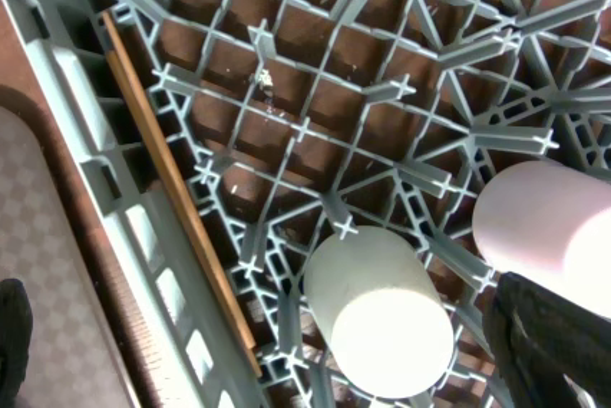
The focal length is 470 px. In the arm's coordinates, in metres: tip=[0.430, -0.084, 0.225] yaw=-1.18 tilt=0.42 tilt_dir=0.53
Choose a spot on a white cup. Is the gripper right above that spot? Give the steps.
White cup: pixel (385, 323)
Going straight down, the gripper lands at: (272, 193)
Error right in the picture ~ 0.055 m
Error up in the picture ~ -0.050 m
Picture right, in the arm's axes = (cos(yaw), sin(yaw)) = (cos(-1.18), sin(-1.18)) = (0.381, -0.925)
Picture up, in the arm's axes = (-sin(yaw), cos(yaw)) = (0.925, 0.381)
Move = error right * picture right + error up * picture up = 0.055 * (0.381, -0.925) + (-0.050) * (0.925, 0.381) = (-0.025, -0.070) m
Target = tip + move = (0.430, -0.084) + (-0.025, -0.070) = (0.405, -0.154) m
Distance to move = sqrt((-0.025)**2 + (-0.070)**2) = 0.074 m
Lined up (within 0.02 m)? 0.074 >= 0.02, so no
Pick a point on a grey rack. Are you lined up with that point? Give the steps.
Grey rack: pixel (588, 104)
Going straight down, the gripper lands at: (272, 193)
Error right in the picture ~ 0.186 m
Error up in the picture ~ 0.058 m
Picture right, in the arm's axes = (cos(yaw), sin(yaw)) = (cos(-1.18), sin(-1.18)) = (0.381, -0.925)
Picture up, in the arm's axes = (-sin(yaw), cos(yaw)) = (0.925, 0.381)
Move = error right * picture right + error up * picture up = 0.186 * (0.381, -0.925) + 0.058 * (0.925, 0.381) = (0.125, -0.150) m
Target = tip + move = (0.430, -0.084) + (0.125, -0.150) = (0.555, -0.234) m
Distance to move = sqrt(0.125**2 + (-0.150)**2) = 0.195 m
Lined up (within 0.02 m)? 0.195 >= 0.02, so no
